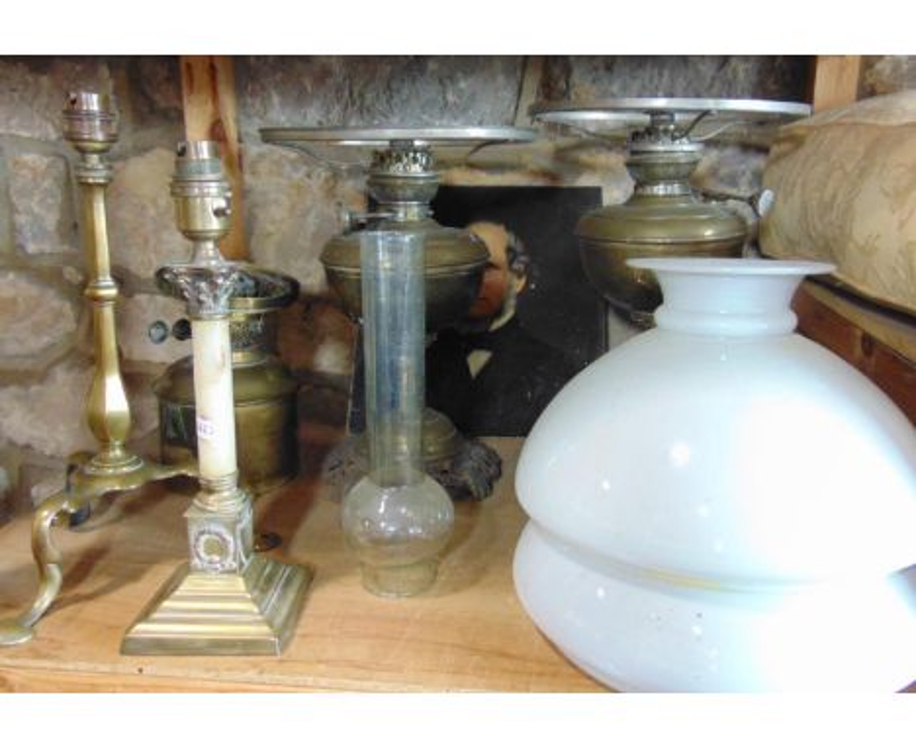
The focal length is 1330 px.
Q1. Which is the far one, the brass canister or the brass table lamp seen at [220, 506]?
A1. brass canister

Q2. distance camera the circular metal tray seen at [676, 106]
(Unit: mm) Number only.
A2. 1014

Q3. Roughly how far is the brass table lamp seen at [220, 506] from the circular metal tray seen at [676, 106] in the actual scene? (Unit: mm) Number only.
A3. 454

Q4. The second oil lamp seen at [441, 261] from the brass canister seen at [249, 390], distance? (Unit: mm) Number only.
A4. 195

Q5. What's the depth of the second oil lamp seen at [441, 261] in this frame? (Unit: mm) Number only.
A5. 1054

